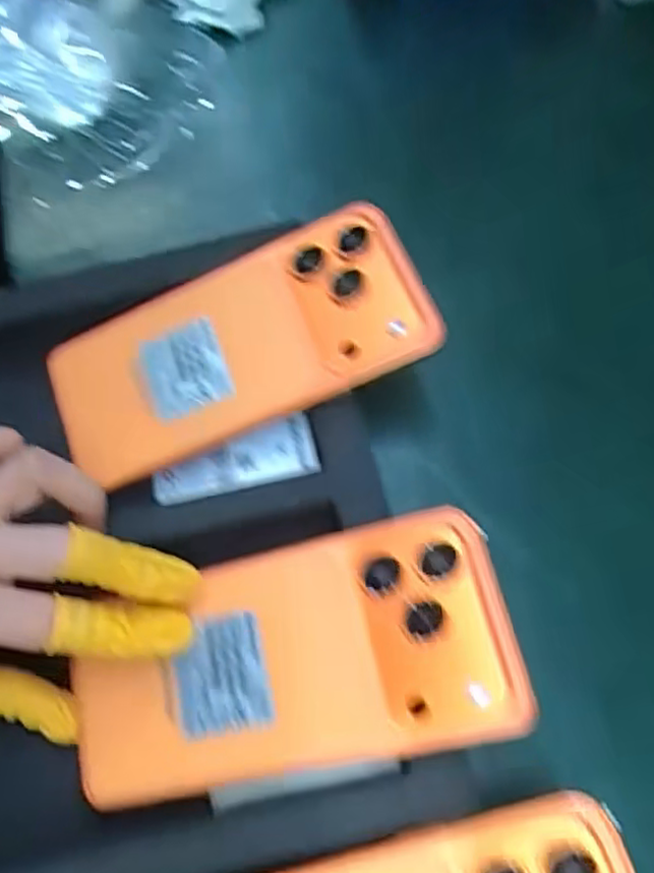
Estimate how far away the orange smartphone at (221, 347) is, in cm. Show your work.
Edge pixels: (65, 435), (417, 271)
Actual span across the line of sight ≈ 16.8 cm
Span in the image = sqrt((417 - 65)^2 + (435 - 271)^2) = 388 px
Focal length ≈ 690 px
Distance = focal length * actual span / span in the image = 690 * 16.8 / 388 = 29.9 cm
